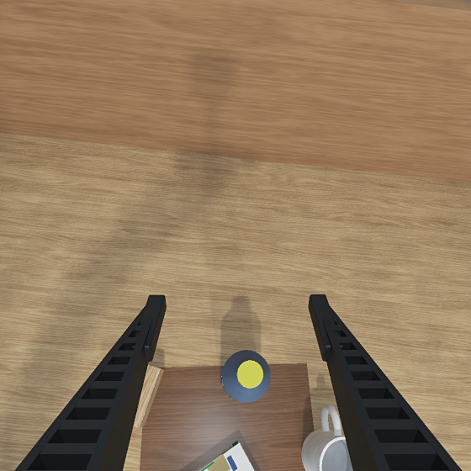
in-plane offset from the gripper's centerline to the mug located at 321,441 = 11.3 centimeters to the right, then 36.3 centimeters down
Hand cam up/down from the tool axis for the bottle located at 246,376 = Down
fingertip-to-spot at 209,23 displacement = 3.7 centimeters to the left, then 12.2 centimeters up, then 42.2 centimeters forward
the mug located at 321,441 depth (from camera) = 46.0 centimeters
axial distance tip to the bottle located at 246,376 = 15.6 centimeters
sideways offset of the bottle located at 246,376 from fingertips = 1.1 centimeters to the right
